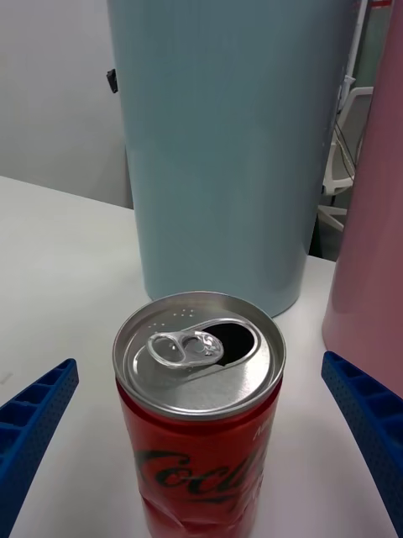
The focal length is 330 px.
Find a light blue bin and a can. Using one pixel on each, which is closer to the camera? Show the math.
Light blue bin: pixel (228, 135), depth ≈ 18.1 cm
Can: pixel (199, 397), depth ≈ 8.6 cm
Depths: 8.6 < 18.1
Closer: can
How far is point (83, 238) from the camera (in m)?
0.398
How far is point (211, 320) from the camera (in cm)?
11.2
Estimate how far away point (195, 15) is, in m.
0.154
